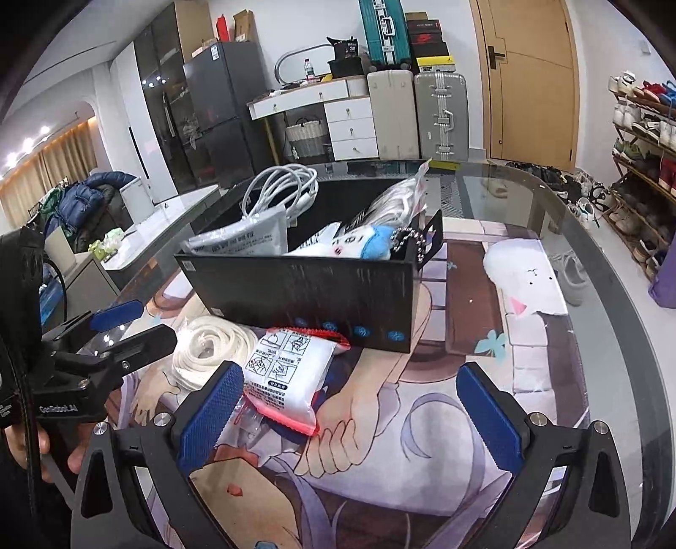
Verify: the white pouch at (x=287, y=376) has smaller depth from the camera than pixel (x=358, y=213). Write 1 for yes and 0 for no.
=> 1
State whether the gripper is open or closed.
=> The gripper is open, with its two blue-padded jaws spread apart.
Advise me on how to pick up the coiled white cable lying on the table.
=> Grip the whole coil across its bundled loops and lift it gently so it doesn't unravel or snag.
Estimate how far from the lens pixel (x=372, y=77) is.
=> ~127.0 centimeters.
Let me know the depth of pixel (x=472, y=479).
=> ~9.8 centimeters.
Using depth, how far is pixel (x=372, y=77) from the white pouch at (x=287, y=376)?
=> ~186.1 centimeters.
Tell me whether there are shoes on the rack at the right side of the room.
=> Yes, there are shoes on it.
